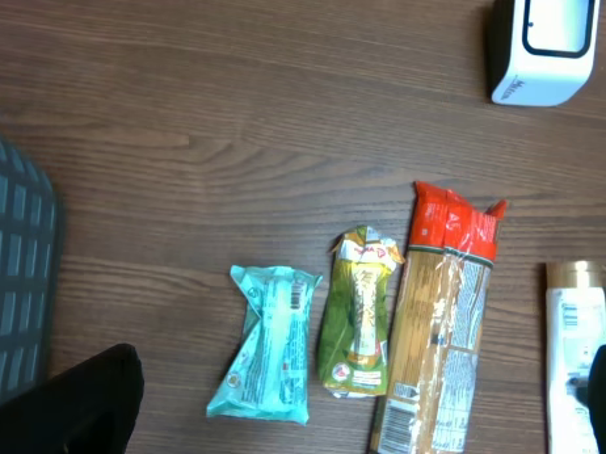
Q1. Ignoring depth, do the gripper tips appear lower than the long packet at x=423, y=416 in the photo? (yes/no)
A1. No.

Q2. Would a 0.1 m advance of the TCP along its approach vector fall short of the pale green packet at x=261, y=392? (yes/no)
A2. Yes.

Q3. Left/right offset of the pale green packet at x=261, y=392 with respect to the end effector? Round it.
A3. Left by 8 cm.

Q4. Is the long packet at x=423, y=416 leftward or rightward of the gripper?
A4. Right.

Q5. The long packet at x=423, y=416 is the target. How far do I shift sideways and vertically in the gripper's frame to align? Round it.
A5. Right by 5 cm and down by 23 cm.

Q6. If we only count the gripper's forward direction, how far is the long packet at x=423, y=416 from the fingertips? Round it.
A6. Approximately 17 cm.

